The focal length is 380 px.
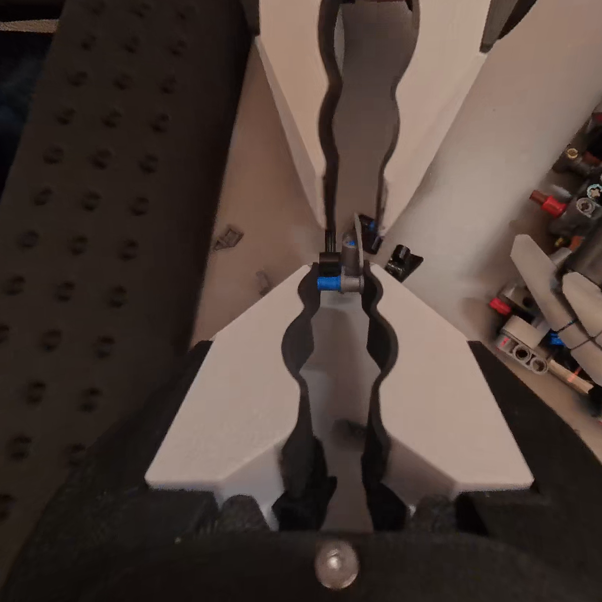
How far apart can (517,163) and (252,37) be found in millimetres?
165

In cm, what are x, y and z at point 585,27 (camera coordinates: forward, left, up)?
(19.4, -16.0, 15.3)

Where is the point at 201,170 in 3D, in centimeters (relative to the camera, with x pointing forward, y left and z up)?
(19.1, 4.7, 6.4)

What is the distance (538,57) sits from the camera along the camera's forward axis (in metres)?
0.194

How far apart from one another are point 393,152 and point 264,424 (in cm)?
9.5

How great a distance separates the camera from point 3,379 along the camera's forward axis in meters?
0.171

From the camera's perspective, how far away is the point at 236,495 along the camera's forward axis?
0.202 ft

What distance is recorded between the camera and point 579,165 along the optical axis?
0.167 m

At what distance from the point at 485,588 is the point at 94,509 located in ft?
0.191

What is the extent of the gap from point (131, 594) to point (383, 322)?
0.239ft

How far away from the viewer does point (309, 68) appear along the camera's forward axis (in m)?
0.116

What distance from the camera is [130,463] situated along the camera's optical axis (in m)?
0.069

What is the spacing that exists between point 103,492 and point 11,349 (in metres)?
0.141

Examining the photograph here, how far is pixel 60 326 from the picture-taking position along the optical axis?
0.568ft

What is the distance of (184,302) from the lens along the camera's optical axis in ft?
0.590

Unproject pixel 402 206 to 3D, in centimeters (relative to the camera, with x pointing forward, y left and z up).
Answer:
(13.5, -3.8, 3.5)

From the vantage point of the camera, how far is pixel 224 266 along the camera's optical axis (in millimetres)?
192
